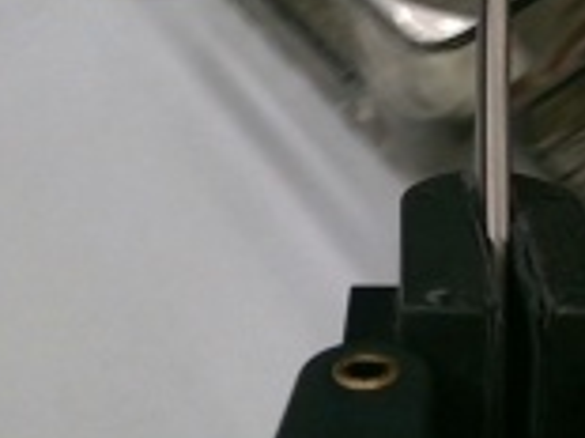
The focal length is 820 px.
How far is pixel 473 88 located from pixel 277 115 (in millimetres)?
94

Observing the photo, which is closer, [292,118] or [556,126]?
[556,126]

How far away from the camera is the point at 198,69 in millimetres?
300

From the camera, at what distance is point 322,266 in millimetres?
249

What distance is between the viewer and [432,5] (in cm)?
29.4

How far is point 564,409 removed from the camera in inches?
2.83

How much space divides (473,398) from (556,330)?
0.010m

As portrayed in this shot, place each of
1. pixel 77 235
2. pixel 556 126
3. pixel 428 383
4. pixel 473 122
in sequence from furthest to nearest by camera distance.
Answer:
pixel 77 235, pixel 556 126, pixel 473 122, pixel 428 383

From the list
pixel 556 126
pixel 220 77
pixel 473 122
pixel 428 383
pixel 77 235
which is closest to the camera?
pixel 428 383

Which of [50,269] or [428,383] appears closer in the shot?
[428,383]

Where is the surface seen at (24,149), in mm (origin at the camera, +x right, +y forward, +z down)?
(-91, 297, -25)

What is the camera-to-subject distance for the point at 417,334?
7.5 cm

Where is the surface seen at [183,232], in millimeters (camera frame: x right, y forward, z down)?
(-33, 266, 4)

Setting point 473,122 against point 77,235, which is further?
point 77,235

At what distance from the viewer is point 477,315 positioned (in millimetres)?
73

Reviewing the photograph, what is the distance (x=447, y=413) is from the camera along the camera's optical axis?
0.246ft

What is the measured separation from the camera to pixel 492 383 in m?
0.075

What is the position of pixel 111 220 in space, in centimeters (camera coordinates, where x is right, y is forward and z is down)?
(-5.7, 27.4, 0.0)

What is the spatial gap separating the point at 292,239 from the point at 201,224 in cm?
3.0

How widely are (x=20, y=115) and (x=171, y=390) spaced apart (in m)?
0.125

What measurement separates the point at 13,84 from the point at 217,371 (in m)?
0.144

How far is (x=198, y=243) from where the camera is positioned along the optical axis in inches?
10.33

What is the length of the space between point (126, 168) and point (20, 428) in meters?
0.088
